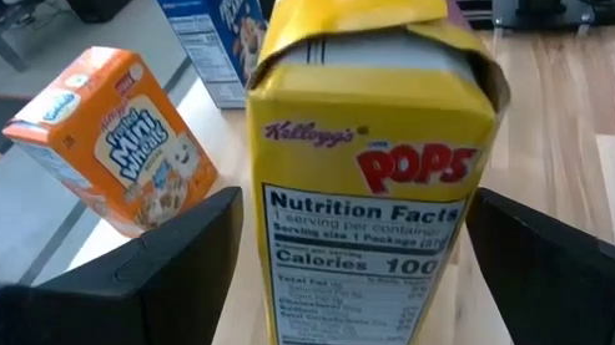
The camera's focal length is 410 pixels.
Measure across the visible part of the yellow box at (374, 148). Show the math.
Real size ~ 3.8 cm
Endpoints: (247, 109), (478, 180)
Apparent size = sqrt((478 - 247)**2 + (180 - 109)**2) = 242 px
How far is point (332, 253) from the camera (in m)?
0.078
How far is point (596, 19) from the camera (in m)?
0.548
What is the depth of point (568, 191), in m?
0.403
